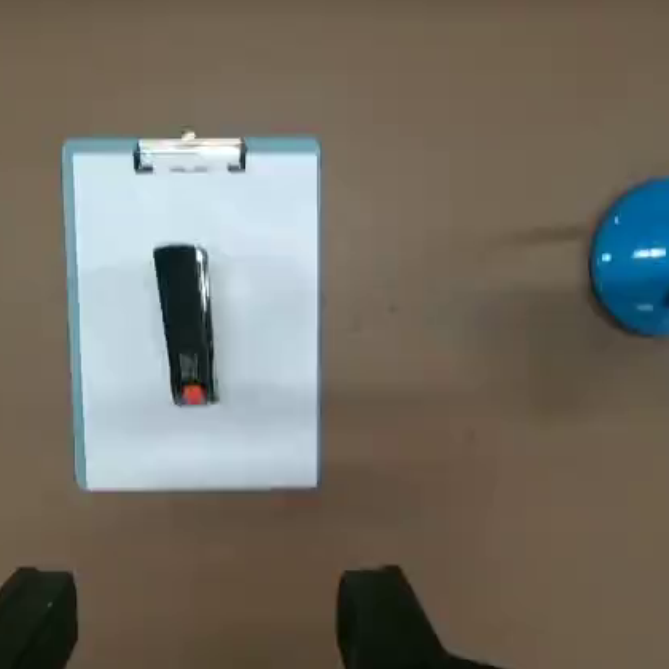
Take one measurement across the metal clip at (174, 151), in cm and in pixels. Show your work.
Real size ≈ 9.4 cm
Endpoints: (134, 152), (244, 150)
Size in pixels = sqrt((244 - 134)^2 + (152 - 150)^2) = 110 px
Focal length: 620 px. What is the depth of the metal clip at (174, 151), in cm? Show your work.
Depth = focal length * real size / size in pixels = 620 * 9.4 / 110 = 53.0 cm
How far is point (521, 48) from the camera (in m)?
0.522
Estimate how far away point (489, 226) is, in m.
0.540
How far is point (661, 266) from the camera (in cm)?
53.0
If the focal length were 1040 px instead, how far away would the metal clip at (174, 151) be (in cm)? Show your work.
Depth = focal length * real size / size in pixels = 1040 * 9.4 / 110 = 88.9 cm
